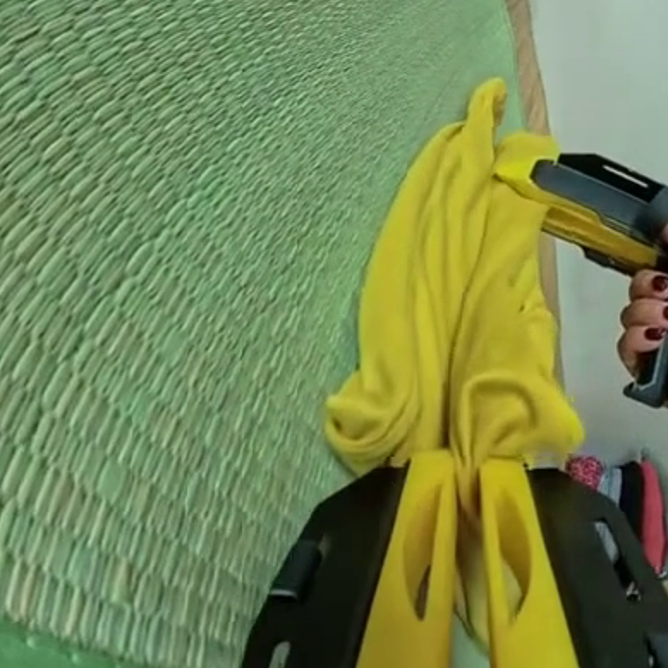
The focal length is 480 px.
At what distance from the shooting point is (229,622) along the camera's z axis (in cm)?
12.3

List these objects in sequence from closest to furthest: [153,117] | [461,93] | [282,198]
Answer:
[153,117] → [282,198] → [461,93]

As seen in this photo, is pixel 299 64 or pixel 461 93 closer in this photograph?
pixel 299 64

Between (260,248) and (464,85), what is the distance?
15.06 inches

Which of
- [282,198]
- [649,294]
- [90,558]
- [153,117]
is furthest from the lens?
[649,294]

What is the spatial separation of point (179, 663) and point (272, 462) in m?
0.071

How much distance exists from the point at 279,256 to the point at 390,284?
0.065m

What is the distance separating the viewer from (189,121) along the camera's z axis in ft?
0.460

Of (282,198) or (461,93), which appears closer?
(282,198)

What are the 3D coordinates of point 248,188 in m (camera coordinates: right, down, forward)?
(-0.030, -0.049, 0.165)

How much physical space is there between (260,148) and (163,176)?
0.166 feet

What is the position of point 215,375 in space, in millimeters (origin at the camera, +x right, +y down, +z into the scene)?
(-34, 11, 142)

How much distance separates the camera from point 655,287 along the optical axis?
261mm

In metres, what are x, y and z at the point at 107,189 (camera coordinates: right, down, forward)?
(-0.055, -0.037, 0.114)

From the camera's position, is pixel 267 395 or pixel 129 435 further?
pixel 267 395

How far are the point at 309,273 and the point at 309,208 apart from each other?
2.7 centimetres

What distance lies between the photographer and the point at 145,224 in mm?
124

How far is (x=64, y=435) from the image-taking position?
0.313 feet

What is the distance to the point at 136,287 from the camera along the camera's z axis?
0.120 metres

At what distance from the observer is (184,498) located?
121mm

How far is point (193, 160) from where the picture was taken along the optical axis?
14.2 centimetres

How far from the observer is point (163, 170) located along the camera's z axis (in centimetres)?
13.1

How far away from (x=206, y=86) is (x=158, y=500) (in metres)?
0.121
